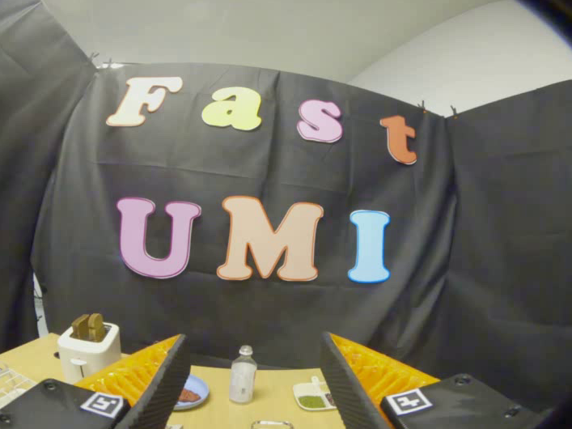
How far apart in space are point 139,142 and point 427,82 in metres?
1.97

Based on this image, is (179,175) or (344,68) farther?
(344,68)

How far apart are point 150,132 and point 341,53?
7.729 feet

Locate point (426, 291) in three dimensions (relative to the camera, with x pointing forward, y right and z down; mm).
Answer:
(985, 617, 363)

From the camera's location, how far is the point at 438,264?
1.01 meters

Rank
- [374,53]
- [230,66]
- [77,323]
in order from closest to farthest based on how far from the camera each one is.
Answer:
[77,323] → [230,66] → [374,53]

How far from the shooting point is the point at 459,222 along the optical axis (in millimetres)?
1078

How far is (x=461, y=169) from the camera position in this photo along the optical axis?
1136 millimetres

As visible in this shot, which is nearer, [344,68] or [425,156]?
[425,156]

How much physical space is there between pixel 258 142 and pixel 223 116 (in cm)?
21.3

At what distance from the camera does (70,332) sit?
412 mm

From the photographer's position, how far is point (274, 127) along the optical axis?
1087mm

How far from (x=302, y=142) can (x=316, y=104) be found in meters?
0.28

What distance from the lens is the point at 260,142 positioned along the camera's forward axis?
41.43 inches

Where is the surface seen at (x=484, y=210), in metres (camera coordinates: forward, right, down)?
(0.965, 0.913, -0.046)

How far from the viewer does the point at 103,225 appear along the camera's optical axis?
0.84m

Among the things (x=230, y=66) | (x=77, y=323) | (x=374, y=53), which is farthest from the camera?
(x=374, y=53)

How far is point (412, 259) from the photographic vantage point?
0.99m

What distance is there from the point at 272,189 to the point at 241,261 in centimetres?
33.5

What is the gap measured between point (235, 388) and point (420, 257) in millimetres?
892

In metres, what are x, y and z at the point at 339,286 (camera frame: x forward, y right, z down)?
(0.944, 0.204, 0.301)

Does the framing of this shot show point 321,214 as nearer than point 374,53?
Yes

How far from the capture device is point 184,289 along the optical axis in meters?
0.85
